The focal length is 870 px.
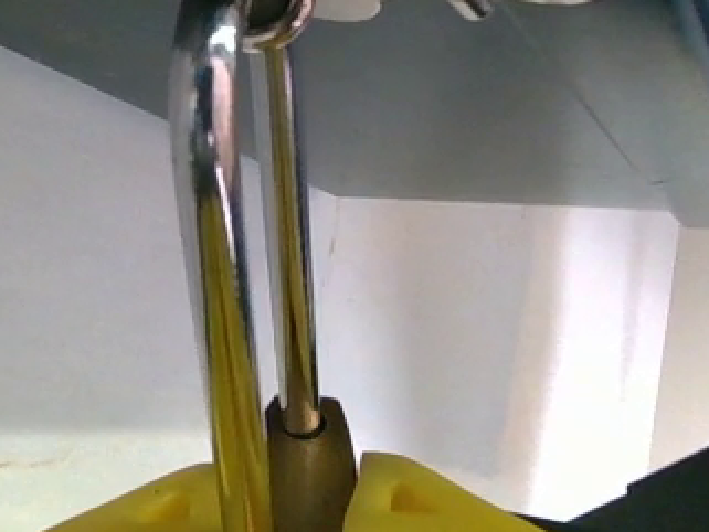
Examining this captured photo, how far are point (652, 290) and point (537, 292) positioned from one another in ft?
0.729

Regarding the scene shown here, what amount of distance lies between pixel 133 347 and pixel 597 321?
1.059 feet

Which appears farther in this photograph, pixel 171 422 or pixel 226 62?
pixel 171 422

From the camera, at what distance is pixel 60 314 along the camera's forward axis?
0.136 meters

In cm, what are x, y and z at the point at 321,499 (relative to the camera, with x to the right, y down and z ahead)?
(-0.3, 2.1, 8.2)

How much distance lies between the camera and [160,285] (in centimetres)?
15.6

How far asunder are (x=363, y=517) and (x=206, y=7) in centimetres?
4.8

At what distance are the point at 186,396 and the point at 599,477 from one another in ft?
1.171

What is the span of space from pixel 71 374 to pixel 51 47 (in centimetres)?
5.6

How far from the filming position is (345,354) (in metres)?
0.219

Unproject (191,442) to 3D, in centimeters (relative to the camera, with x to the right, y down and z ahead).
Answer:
(-3.2, 3.4, 17.0)

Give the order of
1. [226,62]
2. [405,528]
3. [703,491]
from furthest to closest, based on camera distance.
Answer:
[703,491], [405,528], [226,62]

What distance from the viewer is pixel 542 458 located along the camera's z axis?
0.381 m

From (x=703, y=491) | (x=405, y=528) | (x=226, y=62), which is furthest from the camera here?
(x=703, y=491)

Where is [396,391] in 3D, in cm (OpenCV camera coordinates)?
(1.1, 3.5, 24.8)

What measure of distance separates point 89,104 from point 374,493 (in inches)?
3.24

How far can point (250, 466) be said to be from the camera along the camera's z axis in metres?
0.068

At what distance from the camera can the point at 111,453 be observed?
15.0cm

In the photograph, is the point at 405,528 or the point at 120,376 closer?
the point at 405,528

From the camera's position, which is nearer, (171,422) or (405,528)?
(405,528)

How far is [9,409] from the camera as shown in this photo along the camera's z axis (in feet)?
0.425

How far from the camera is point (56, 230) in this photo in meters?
0.133

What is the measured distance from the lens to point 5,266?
0.125m
